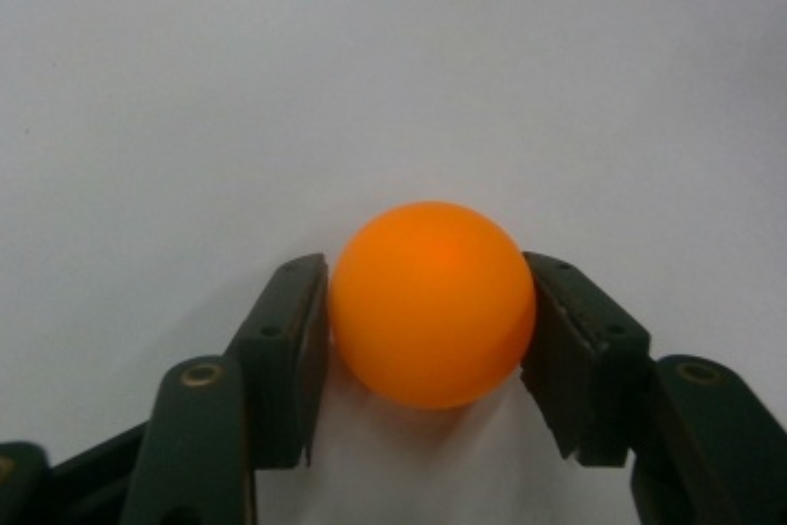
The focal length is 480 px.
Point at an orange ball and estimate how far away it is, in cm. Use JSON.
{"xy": [431, 305], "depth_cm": 6.9}
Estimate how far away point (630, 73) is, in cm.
17.0
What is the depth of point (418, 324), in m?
0.069
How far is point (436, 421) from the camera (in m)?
0.105
